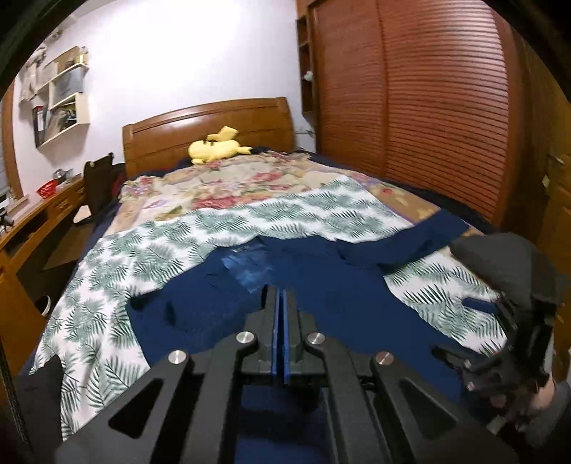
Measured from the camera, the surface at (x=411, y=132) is 818 mm away.
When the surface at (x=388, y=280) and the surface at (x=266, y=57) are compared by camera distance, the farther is the surface at (x=266, y=57).
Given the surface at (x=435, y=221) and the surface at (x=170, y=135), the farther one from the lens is the surface at (x=170, y=135).
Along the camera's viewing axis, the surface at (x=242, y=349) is 73 mm out.
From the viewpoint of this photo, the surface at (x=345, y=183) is 904 mm away.
